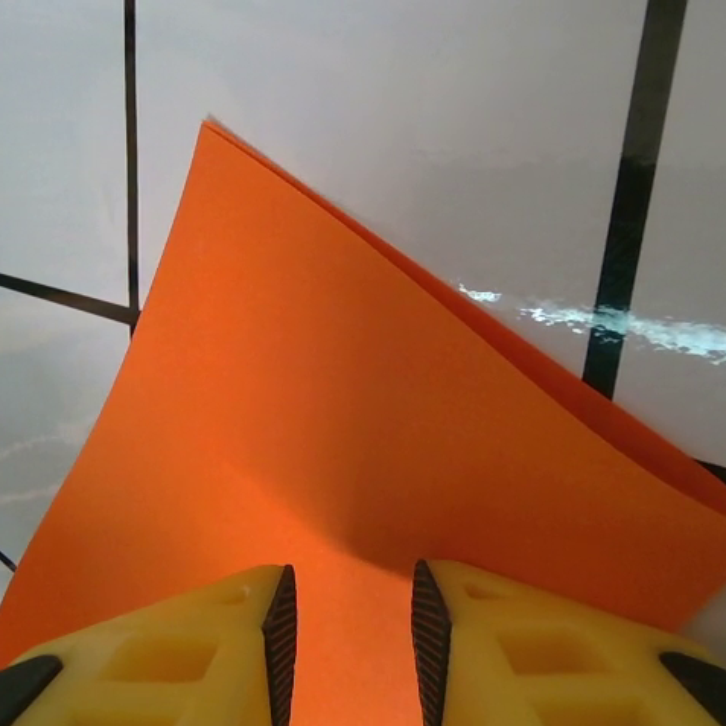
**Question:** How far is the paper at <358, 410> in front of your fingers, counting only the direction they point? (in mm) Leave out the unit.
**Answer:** 16

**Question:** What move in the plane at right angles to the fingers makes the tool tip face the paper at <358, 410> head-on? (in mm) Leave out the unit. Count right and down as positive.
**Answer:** 0, -24

